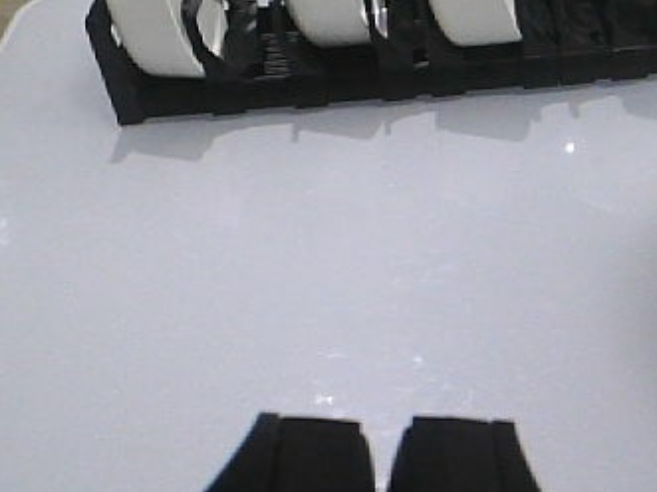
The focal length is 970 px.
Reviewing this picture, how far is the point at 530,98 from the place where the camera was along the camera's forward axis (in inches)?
25.36

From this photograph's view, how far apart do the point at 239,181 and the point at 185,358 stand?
5.88 inches

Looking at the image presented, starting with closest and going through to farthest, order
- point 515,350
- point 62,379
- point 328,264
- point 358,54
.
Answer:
point 515,350 → point 62,379 → point 328,264 → point 358,54

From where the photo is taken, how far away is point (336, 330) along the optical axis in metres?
0.511

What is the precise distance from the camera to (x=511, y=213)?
56.2 cm

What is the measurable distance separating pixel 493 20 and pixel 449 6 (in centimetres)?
3.0

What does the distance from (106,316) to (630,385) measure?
0.926 feet

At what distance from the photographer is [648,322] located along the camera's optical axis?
484 mm

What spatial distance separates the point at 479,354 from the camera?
485 millimetres

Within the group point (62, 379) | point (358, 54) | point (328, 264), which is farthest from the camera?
point (358, 54)

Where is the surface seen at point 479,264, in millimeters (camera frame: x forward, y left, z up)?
(533, -83, -10)

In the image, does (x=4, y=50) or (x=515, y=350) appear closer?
(x=515, y=350)

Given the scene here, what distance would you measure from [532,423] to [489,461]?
0.357 meters

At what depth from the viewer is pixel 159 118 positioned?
687 millimetres

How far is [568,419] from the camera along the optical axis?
17.59 inches

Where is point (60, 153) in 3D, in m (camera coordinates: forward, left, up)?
(0.673, 0.180, 0.062)

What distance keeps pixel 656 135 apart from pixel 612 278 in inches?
5.14

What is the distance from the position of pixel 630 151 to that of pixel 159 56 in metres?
0.310

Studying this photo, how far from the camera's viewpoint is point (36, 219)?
622 millimetres

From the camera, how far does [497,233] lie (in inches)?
21.67

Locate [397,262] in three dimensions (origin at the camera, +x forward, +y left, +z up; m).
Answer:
(0.544, -0.039, -0.009)

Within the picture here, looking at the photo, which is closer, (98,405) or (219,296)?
(98,405)

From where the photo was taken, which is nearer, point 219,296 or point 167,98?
point 219,296
